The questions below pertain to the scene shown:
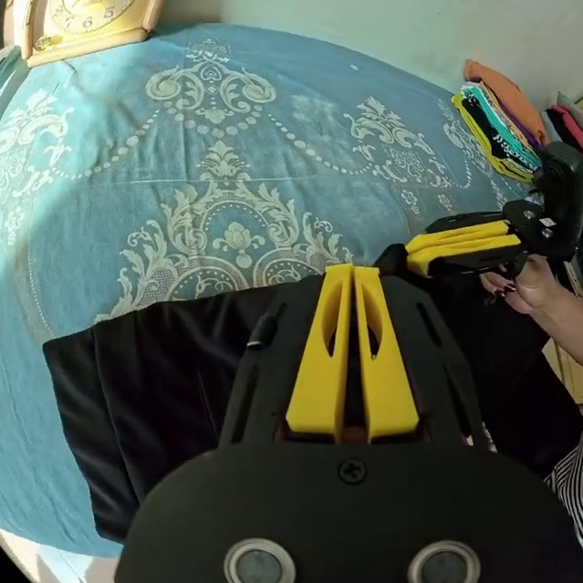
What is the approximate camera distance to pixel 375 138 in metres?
0.478

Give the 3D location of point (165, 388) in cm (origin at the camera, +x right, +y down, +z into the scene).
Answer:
(-12.5, 9.1, 22.9)

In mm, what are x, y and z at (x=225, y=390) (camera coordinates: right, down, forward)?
(-69, 97, 248)

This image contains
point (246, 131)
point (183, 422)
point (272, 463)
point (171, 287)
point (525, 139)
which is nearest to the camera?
point (272, 463)

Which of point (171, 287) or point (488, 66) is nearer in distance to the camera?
point (171, 287)

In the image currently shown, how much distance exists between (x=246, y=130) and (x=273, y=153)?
0.227 feet

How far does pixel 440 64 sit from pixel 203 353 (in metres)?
1.165

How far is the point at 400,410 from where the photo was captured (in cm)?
6.2

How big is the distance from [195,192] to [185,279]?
128mm

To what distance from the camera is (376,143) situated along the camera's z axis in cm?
47.4

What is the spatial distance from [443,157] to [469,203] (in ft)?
0.487

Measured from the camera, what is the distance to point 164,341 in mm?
242

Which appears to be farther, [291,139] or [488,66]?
[488,66]

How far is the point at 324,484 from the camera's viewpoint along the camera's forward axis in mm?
47

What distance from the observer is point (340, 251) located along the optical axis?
1.240 ft

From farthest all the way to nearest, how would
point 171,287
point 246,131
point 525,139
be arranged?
1. point 525,139
2. point 246,131
3. point 171,287

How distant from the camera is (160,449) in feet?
0.688

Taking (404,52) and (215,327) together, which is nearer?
(215,327)

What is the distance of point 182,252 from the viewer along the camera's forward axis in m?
0.317

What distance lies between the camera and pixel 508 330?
1.304 ft

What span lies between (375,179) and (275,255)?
0.258 meters

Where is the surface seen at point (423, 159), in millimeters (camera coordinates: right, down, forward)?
(307, -323, 511)

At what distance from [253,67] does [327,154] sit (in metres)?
0.299
